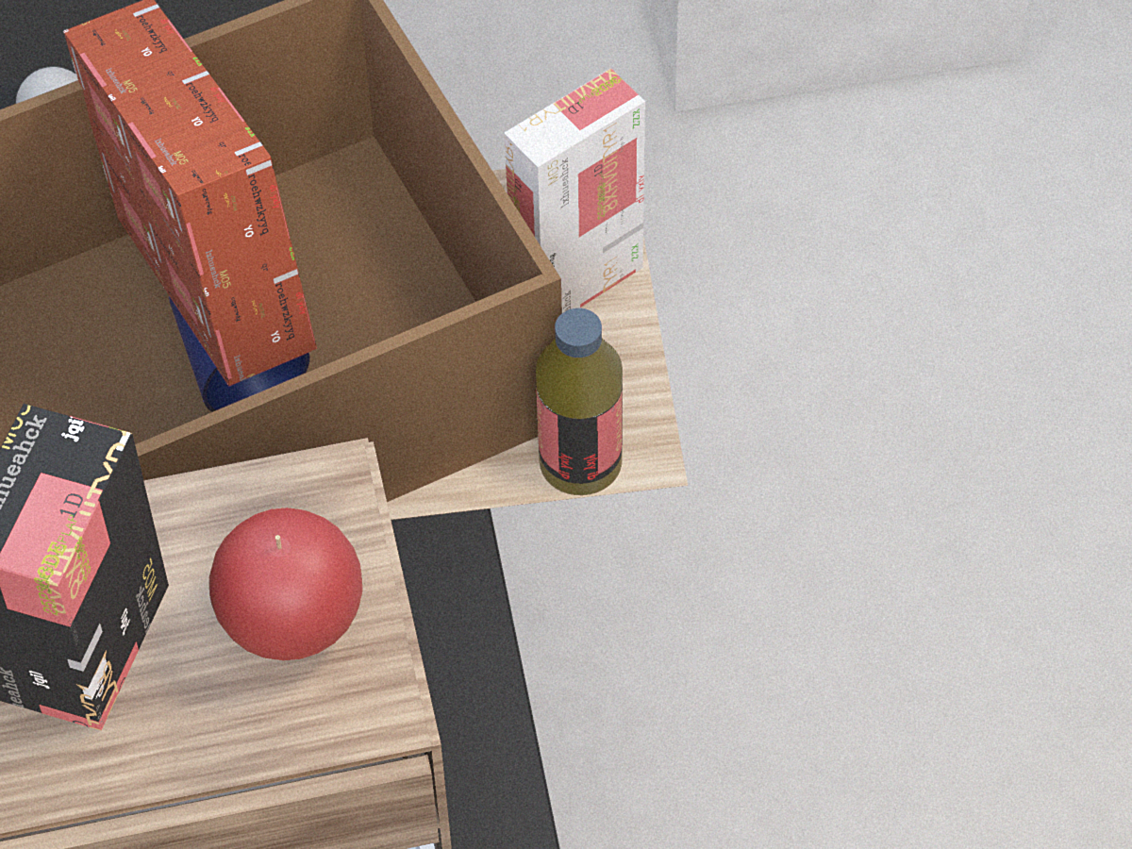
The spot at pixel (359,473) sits 1.72 meters from the camera.
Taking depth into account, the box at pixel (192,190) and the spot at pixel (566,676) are 1.16 meters apart.
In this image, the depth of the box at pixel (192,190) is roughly 1.87 meters.
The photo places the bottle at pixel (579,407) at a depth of 1.96 meters.
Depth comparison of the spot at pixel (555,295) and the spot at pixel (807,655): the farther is the spot at pixel (807,655).
